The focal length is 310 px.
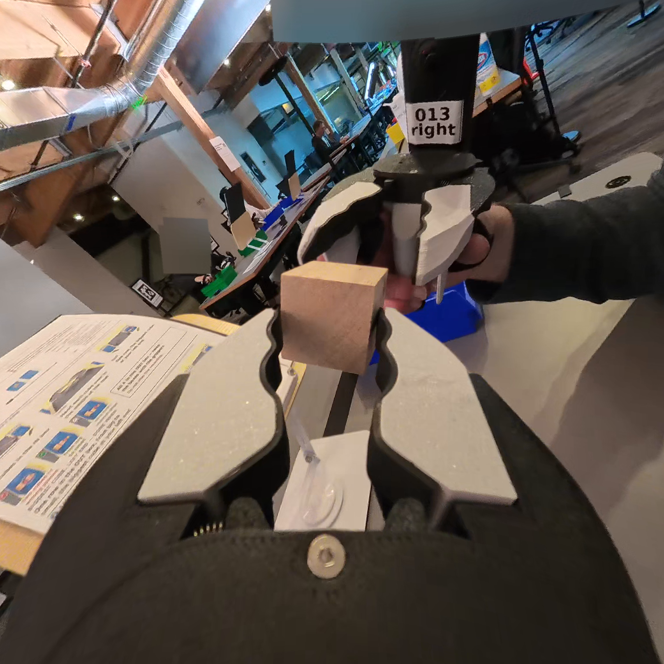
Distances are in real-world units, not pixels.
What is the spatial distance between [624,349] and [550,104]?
107.30 inches

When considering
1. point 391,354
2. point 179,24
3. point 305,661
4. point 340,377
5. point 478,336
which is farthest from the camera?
point 179,24

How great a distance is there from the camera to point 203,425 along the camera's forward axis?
7.4 centimetres

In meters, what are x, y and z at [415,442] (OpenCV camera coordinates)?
(0.019, 0.025, 0.071)

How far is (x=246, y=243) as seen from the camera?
2835 mm

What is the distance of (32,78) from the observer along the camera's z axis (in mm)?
3563

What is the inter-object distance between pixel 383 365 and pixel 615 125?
122.41 inches

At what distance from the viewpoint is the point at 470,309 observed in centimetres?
48.9

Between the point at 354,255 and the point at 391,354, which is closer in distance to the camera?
the point at 391,354

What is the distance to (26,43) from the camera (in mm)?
2715

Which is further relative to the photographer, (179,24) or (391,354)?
(179,24)

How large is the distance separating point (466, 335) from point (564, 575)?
0.52 m

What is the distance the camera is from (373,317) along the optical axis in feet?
0.41

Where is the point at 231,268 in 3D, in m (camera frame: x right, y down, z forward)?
(-0.865, -0.541, 2.706)

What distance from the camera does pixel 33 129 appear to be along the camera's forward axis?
2816 mm

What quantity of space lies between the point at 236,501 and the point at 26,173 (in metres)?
5.66

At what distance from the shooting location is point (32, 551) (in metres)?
0.27

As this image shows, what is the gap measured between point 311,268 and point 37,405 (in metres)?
0.43

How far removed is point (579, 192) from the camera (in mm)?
623

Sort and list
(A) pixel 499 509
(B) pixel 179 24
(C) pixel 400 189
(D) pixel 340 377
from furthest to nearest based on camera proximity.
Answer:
(B) pixel 179 24
(D) pixel 340 377
(C) pixel 400 189
(A) pixel 499 509

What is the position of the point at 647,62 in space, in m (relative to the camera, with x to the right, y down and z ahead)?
(2.447, -2.081, 2.499)

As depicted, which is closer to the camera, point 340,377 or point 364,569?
point 364,569

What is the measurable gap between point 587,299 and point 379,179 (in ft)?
0.91
